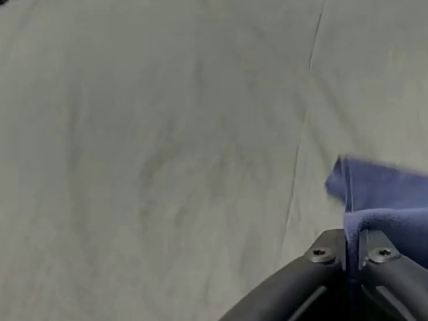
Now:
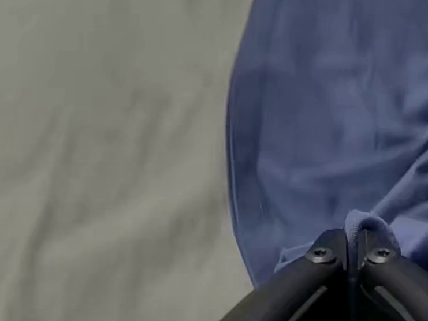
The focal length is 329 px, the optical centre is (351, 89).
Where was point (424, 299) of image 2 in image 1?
on the gripper
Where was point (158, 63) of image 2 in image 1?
[117, 284]
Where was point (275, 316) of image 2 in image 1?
on the gripper
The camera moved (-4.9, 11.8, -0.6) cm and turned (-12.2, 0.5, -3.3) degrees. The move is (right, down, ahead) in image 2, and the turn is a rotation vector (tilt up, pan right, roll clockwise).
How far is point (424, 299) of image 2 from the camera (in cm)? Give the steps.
Match in image 1: it moves with the camera, so can't triangulate
Depth by eye ≈ 6.6 cm
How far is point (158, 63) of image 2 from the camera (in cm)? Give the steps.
Match in image 1: (117, 284)
Lens distortion: too large to triangulate
Depth by eye ≈ 21.5 cm
